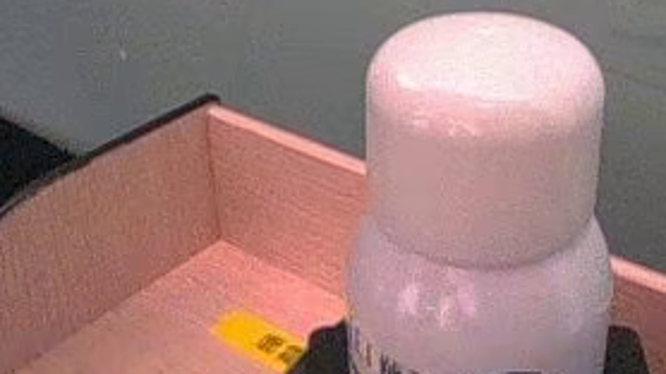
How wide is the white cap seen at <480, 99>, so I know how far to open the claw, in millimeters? 30 mm
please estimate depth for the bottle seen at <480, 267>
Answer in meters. 0.124 m
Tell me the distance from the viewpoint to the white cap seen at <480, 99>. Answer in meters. 0.115 m
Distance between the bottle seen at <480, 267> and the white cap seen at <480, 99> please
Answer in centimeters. 2.4 cm
